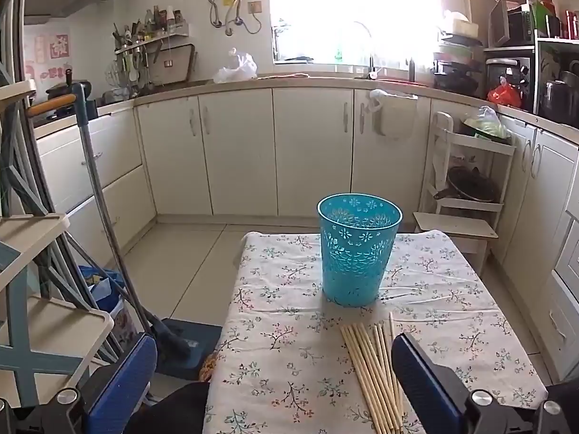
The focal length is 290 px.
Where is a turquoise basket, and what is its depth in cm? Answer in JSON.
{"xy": [344, 271], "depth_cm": 44.6}
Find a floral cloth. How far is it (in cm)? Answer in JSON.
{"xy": [286, 408], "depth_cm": 33.1}
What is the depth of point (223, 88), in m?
1.227
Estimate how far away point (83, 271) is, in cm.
73.2
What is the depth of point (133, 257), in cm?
144.2
